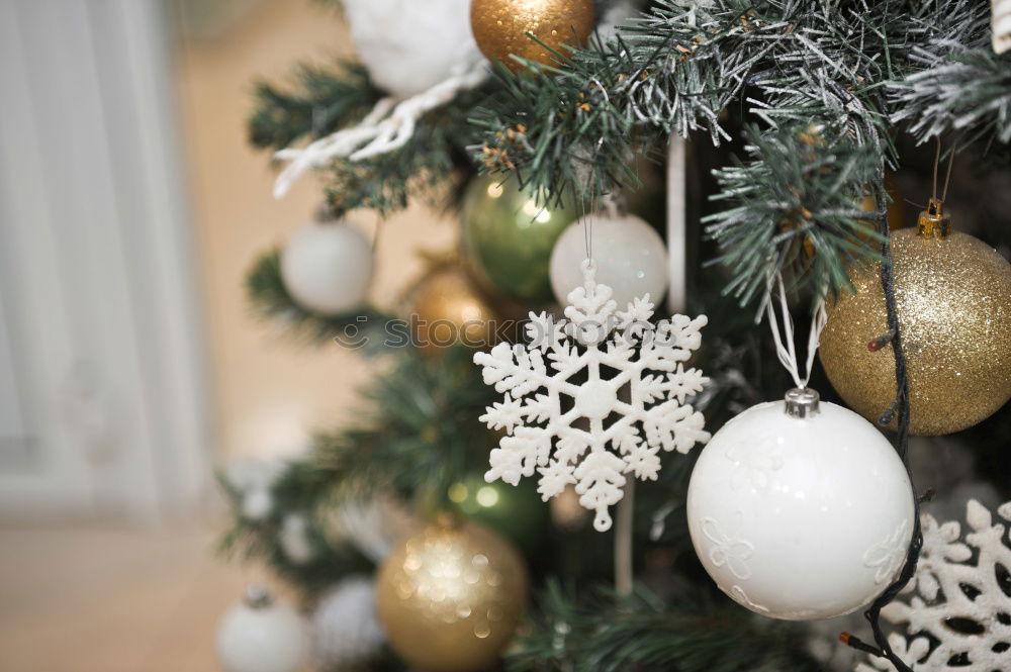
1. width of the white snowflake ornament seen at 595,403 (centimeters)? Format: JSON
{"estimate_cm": 10.0}
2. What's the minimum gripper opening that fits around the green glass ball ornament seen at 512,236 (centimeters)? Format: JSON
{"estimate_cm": 6.3}
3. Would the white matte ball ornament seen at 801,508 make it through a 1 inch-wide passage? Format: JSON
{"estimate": false}
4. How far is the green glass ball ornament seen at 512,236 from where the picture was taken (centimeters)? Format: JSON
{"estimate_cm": 55.8}
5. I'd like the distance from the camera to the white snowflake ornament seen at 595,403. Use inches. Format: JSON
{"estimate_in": 17.6}
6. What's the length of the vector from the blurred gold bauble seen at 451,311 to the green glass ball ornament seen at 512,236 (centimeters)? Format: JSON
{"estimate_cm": 9.4}
